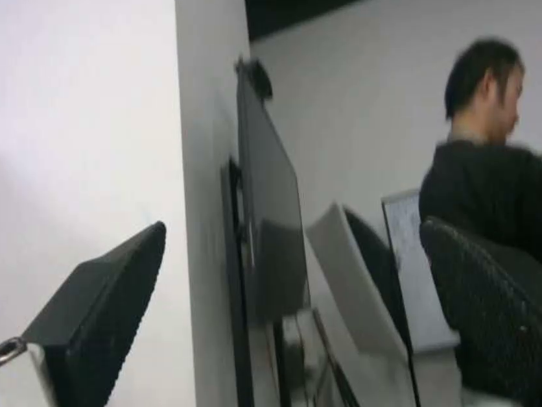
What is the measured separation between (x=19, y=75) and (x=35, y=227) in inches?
17.31

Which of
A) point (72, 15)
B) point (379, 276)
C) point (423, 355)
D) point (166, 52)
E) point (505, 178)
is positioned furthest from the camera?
point (423, 355)

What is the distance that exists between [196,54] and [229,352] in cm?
77.6

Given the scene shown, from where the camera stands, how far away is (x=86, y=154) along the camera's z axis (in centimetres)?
102.3

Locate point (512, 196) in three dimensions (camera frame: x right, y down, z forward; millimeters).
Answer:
(641, -14, 844)

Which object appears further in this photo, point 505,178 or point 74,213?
point 74,213

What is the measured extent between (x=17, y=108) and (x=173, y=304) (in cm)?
81.3

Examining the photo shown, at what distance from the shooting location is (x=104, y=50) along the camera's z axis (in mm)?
1055

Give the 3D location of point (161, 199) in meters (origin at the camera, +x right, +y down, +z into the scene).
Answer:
(-0.322, -0.008, 0.941)

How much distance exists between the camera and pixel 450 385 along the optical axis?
100.50 inches

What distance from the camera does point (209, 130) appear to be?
1140 millimetres

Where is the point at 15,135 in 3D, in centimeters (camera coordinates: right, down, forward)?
(-89.7, -17.8, 110.3)

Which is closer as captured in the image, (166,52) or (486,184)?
(486,184)

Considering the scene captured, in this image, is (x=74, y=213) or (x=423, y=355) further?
(x=423, y=355)

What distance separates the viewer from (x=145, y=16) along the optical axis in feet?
3.383

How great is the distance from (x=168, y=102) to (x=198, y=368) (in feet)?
1.937

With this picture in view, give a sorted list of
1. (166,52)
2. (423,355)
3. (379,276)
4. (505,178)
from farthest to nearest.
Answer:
1. (423,355)
2. (379,276)
3. (166,52)
4. (505,178)

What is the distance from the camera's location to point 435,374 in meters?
2.589

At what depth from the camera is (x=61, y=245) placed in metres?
1.007

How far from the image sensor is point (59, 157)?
104.8cm

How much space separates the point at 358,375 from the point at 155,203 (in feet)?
8.721

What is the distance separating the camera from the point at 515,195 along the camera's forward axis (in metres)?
0.841

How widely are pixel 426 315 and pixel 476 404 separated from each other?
182.7cm
